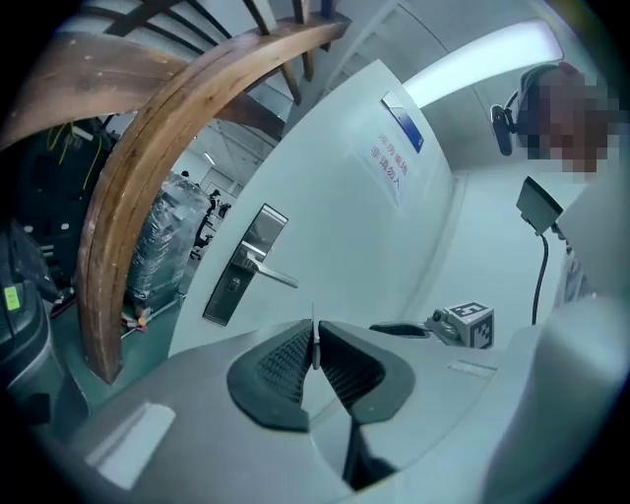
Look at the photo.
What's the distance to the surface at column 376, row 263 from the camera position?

51.4cm

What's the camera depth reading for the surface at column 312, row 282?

42.1cm

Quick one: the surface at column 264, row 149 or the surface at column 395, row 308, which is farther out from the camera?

The surface at column 264, row 149

